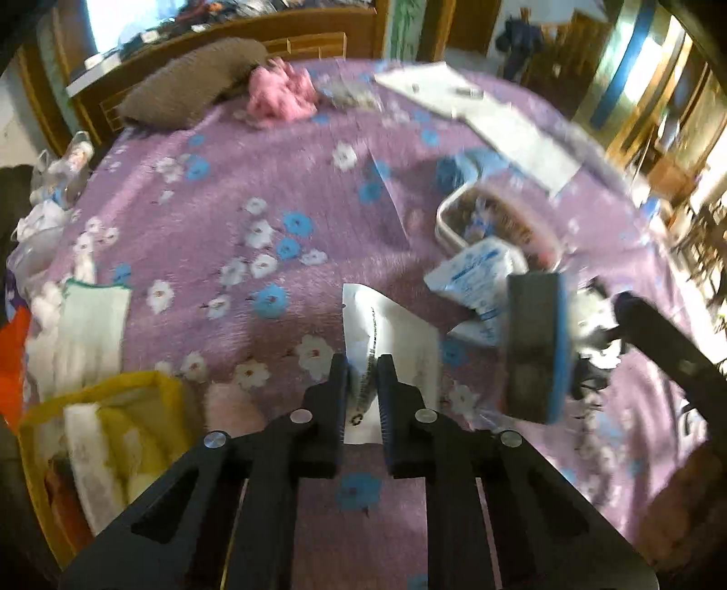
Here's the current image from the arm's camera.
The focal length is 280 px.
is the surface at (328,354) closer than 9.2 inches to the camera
yes

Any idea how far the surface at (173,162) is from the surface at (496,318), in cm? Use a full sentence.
Going straight from the surface at (173,162) to the surface at (496,318) covers 33.3 centimeters.

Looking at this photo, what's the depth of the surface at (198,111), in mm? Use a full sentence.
The distance between the lens and the surface at (198,111) is 254 millimeters.

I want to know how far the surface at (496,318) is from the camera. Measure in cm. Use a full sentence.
Relative to the camera, the surface at (496,318) sits at a depth of 14.0 centimeters.

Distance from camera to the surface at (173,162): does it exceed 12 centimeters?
yes

